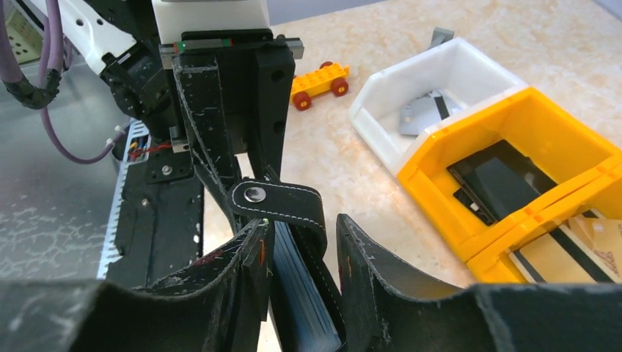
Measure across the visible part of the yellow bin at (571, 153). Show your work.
True size ≈ 18.4 cm
Edge pixels: (433, 222), (570, 115)
Apparent size = √((570 - 433)² + (222 - 115)²) = 174 px
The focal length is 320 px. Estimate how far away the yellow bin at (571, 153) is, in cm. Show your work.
Distance = focal length × true size / apparent size = 320 × 18.4 / 174 = 33.8 cm
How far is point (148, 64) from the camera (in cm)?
38.8
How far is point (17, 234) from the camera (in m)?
0.432
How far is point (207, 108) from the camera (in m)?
0.171
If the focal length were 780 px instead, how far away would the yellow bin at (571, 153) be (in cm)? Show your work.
Distance = focal length × true size / apparent size = 780 × 18.4 / 174 = 82.5 cm
